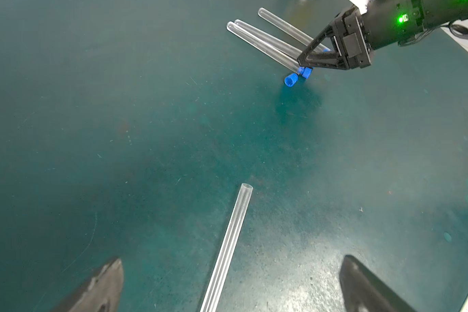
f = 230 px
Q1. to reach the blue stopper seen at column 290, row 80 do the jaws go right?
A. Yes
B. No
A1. A

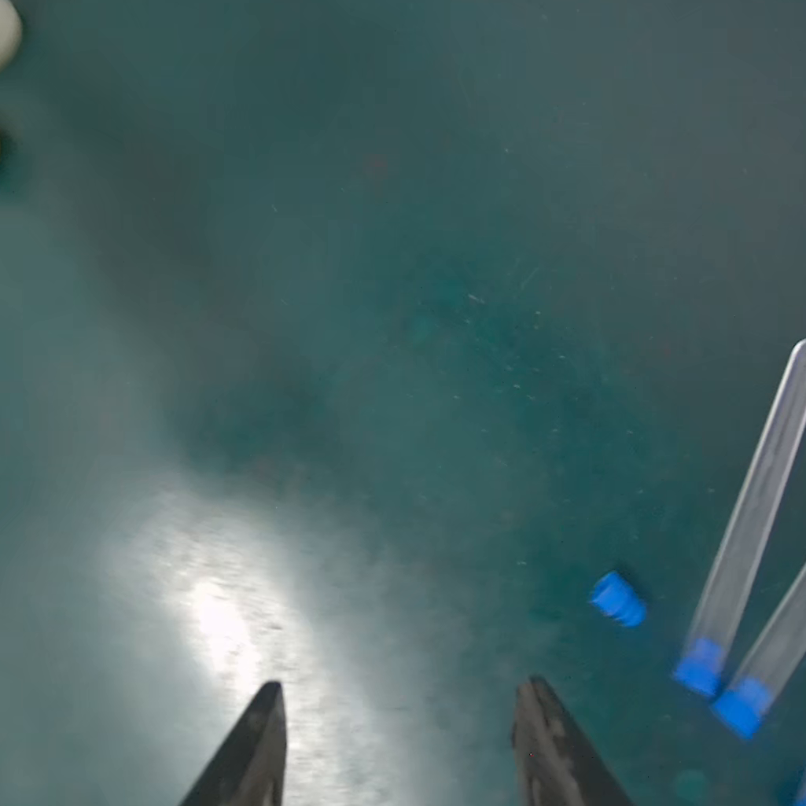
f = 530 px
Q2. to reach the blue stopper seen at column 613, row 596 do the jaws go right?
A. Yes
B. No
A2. A

